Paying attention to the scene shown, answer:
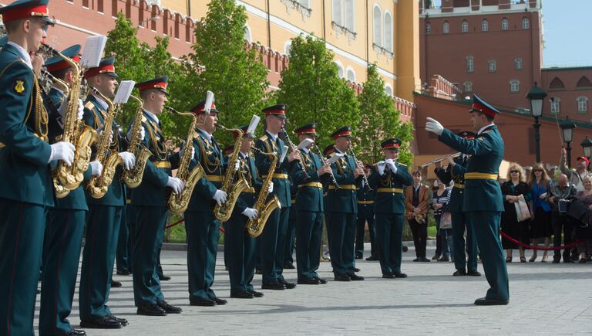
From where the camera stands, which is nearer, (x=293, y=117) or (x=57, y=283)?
(x=57, y=283)

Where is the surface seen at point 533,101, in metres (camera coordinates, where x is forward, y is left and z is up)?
(22.91, -6.04, 1.68)

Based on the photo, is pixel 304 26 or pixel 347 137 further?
pixel 304 26

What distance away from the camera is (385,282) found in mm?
12898

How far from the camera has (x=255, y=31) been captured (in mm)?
44406

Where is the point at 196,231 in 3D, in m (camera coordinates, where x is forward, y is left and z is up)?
(9.55, 1.06, -0.67)

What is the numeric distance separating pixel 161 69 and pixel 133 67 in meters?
2.51

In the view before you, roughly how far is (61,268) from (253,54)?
22.9 metres

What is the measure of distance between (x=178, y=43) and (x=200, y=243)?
81.7ft

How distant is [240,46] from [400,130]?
15.5 meters

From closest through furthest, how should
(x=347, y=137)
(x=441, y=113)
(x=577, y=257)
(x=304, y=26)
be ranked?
(x=347, y=137)
(x=577, y=257)
(x=304, y=26)
(x=441, y=113)

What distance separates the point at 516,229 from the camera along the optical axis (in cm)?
1775

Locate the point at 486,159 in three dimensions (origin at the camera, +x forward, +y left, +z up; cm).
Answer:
(1002, -212, 9)

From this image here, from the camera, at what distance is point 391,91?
6378 cm

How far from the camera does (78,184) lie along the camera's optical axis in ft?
20.0

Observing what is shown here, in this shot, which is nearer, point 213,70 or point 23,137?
point 23,137

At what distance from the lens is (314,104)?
32844mm

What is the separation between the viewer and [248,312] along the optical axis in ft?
29.5

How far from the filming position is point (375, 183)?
45.9ft

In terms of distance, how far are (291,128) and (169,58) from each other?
6.43 m

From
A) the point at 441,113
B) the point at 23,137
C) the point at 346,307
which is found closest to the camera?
the point at 23,137

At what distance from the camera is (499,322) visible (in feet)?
26.8

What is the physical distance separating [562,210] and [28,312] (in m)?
13.7
